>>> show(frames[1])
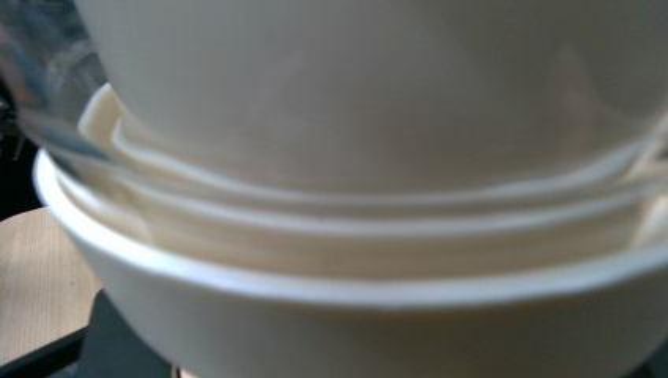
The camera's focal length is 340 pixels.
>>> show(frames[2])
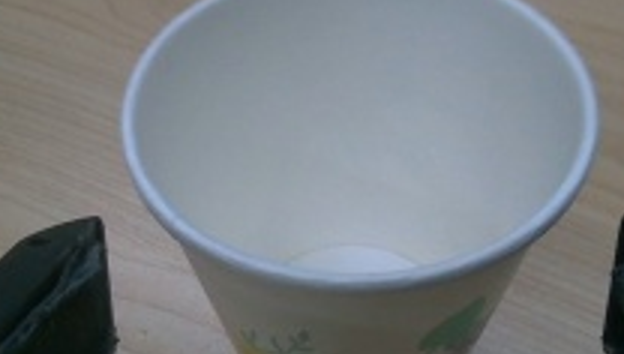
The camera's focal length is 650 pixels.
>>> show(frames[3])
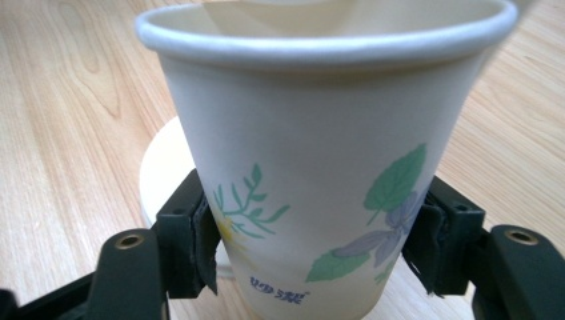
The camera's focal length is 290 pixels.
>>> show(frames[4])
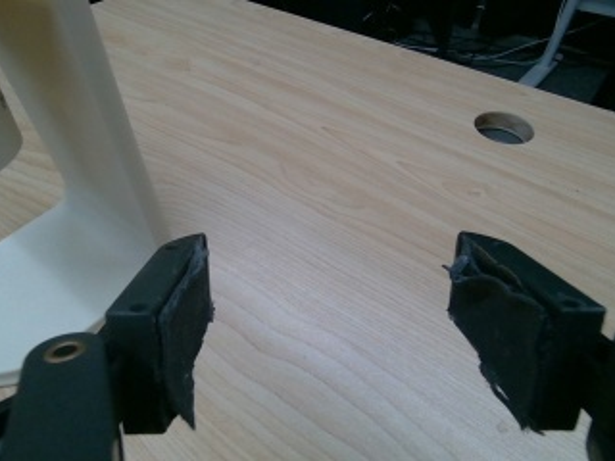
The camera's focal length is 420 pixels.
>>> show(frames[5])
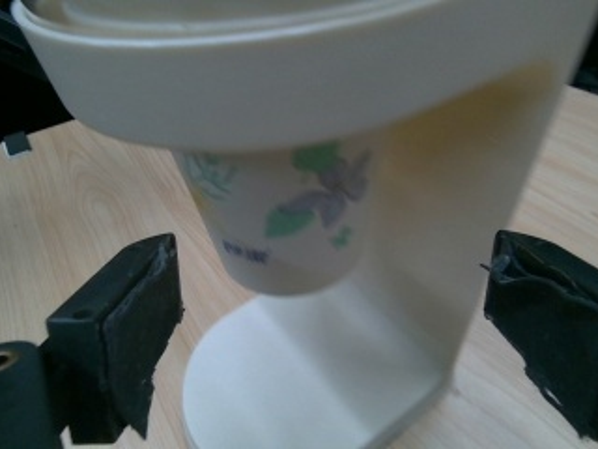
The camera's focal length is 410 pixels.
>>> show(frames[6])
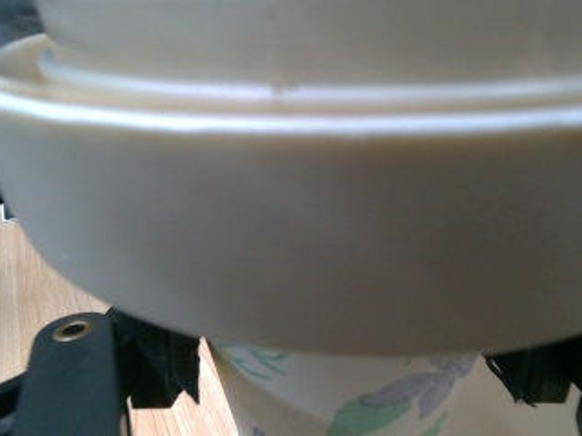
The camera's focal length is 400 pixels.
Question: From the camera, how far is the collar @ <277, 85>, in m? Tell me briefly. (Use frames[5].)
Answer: Looks like 0.06 m.

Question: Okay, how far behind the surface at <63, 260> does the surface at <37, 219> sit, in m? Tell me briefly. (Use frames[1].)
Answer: Close to 0.05 m.

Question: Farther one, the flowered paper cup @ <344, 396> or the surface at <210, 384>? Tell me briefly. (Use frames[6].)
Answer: My answer is the surface at <210, 384>.

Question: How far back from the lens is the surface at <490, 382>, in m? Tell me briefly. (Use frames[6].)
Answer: The camera is 0.22 m from the surface at <490, 382>.

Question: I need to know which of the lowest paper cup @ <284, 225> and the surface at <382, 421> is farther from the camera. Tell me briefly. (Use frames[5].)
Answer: The surface at <382, 421> is more distant.

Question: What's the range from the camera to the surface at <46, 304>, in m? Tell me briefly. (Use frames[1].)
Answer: 0.26 m from the camera.

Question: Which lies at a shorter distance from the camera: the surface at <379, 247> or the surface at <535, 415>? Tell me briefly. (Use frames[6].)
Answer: The surface at <379, 247>, it seems.

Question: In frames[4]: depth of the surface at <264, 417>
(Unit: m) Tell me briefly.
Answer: 0.20 m from the camera.

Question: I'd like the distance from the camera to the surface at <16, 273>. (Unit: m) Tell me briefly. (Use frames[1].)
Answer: I'd say 0.29 m.

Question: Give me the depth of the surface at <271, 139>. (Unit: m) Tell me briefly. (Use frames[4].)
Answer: Close to 0.35 m.

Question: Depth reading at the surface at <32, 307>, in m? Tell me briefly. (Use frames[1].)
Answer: Roughly 0.25 m.

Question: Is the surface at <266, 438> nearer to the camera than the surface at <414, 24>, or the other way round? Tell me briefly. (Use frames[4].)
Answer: The surface at <266, 438> is closest.

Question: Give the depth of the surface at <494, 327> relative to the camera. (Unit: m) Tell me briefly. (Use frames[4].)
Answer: Depth: 0.08 m.

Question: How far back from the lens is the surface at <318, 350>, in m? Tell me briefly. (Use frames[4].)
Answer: It's roughly 0.22 m from the lens.

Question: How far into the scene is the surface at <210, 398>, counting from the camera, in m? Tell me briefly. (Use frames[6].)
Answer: The surface at <210, 398> sits about 0.21 m away.

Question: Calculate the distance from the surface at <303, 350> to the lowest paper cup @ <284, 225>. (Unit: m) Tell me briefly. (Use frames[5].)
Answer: approx 0.12 m

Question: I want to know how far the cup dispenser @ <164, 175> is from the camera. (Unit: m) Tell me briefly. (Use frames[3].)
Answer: That's 0.14 m.

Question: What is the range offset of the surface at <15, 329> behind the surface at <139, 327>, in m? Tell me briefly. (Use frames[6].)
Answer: 0.18 m behind.

